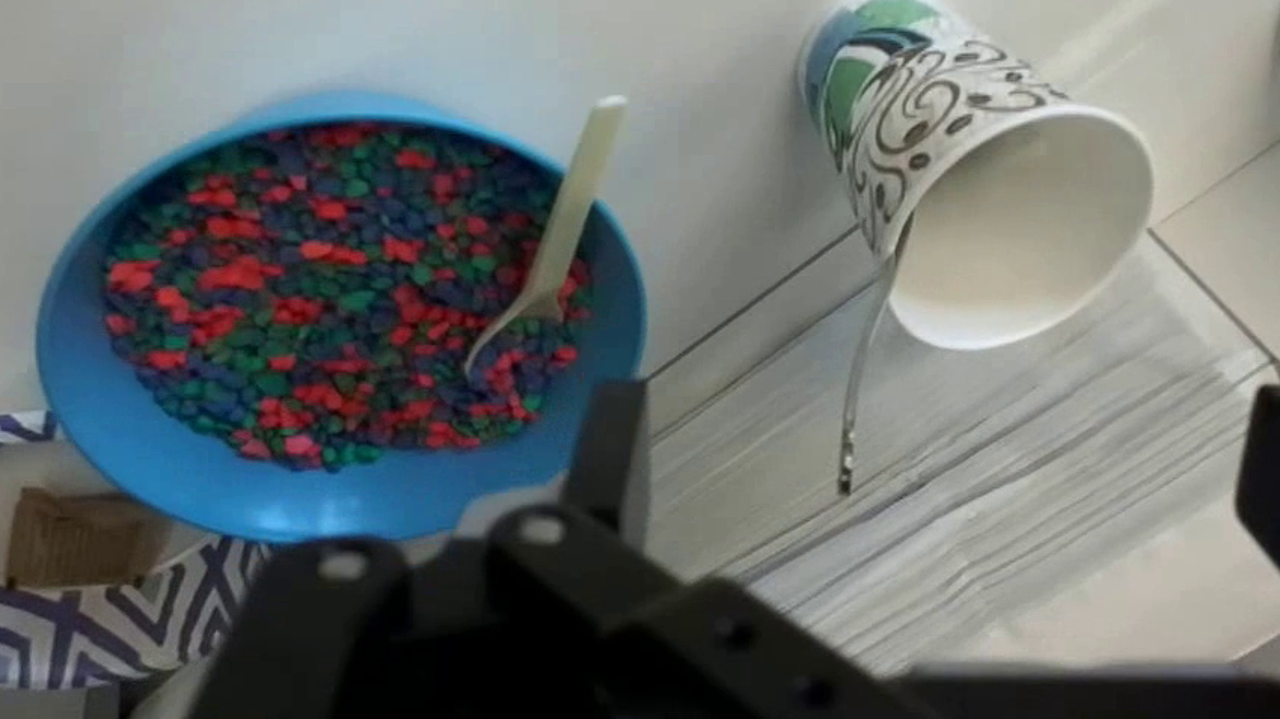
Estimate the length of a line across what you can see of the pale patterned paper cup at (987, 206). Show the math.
True size ≈ 11.9 cm
Opposite edges: (803, 90), (1105, 281)
Size in pixels = √((1105 − 803)² + (281 − 90)²) = 357 px
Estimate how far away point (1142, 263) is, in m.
0.40
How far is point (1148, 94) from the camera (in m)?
0.46
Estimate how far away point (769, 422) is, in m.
0.46
